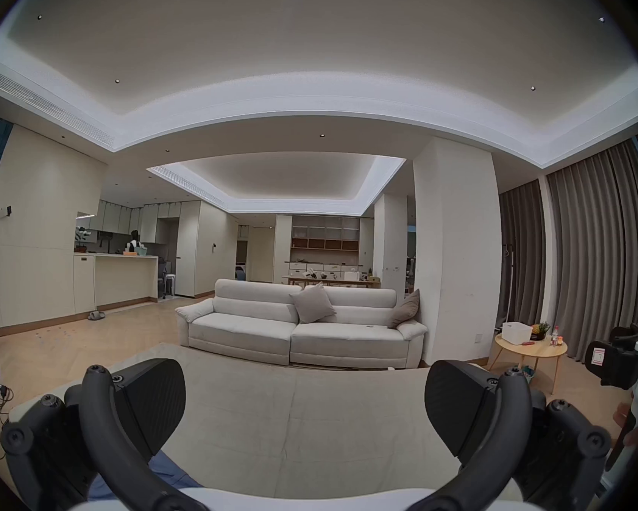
Q1. Estimate depth: the spot at (156, 229).
A1. From where the picture was taken, the spot at (156, 229) is about 4.6m away.

Q2. Find the distance between the spot at (214, 243) and the camera.
A2. The spot at (214, 243) sits 5.4m from the camera.

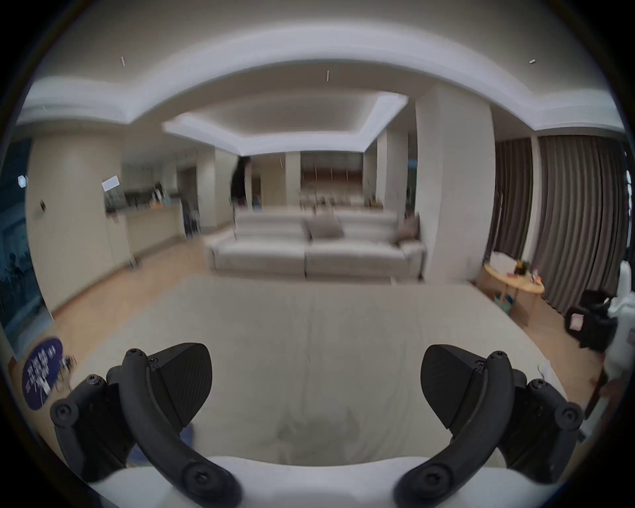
Q3. Estimate depth: the spot at (399, 171).
A3. From where the picture was taken, the spot at (399, 171) is about 3.3m away.

Q4. Find the distance between the spot at (183, 114) and the camera.
A4. The spot at (183, 114) sits 2.1m from the camera.

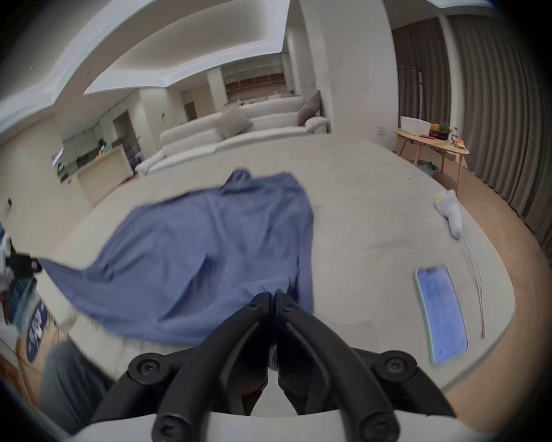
Q5. Estimate depth: the spot at (355, 96).
A5. From where the picture was taken, the spot at (355, 96) is about 1.3m away.

Q6. Find the distance between the spot at (202, 199) and the camera.
A6. The spot at (202, 199) sits 0.5m from the camera.

